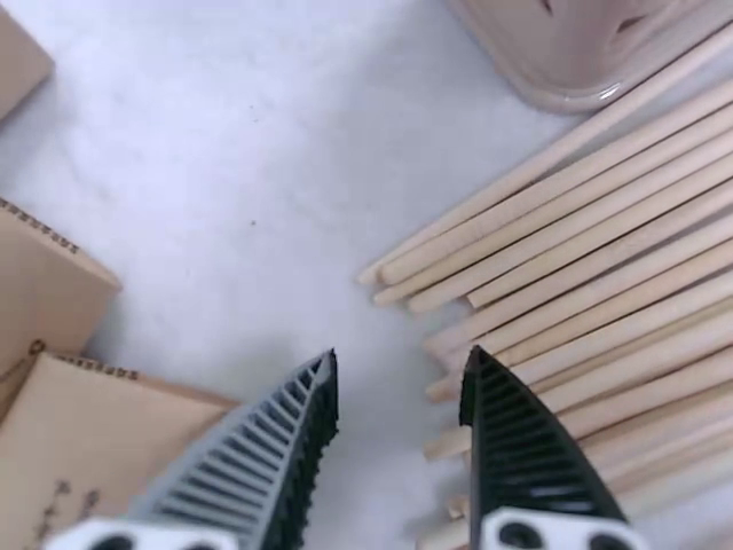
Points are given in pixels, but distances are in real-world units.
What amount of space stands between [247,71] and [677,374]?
17.2 centimetres

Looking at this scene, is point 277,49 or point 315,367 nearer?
point 315,367

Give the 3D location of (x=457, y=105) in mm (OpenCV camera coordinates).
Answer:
(31, -58, 176)

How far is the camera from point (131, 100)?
19.3 centimetres

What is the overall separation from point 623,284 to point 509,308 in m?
0.034

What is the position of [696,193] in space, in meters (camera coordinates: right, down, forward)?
(0.098, -0.025, 0.154)

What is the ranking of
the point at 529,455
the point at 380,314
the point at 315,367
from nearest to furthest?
the point at 529,455
the point at 315,367
the point at 380,314

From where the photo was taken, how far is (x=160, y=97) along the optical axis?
0.627 ft

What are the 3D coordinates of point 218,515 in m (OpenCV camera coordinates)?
(-0.024, 0.038, 0.083)

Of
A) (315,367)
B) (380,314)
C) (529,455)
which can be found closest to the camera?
(529,455)

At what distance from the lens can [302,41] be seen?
186 millimetres

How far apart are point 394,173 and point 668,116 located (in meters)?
0.085

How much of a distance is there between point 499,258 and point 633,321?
0.043 meters

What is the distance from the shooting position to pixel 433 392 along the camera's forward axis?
0.166 m

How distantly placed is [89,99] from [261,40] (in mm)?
69

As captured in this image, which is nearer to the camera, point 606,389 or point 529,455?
point 529,455

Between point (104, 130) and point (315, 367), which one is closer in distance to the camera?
point (315, 367)

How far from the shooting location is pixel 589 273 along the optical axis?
159 mm

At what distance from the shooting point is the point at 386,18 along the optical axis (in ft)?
0.602

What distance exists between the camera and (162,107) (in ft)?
0.626

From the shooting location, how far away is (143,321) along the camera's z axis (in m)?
0.182

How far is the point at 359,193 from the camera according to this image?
17.7cm
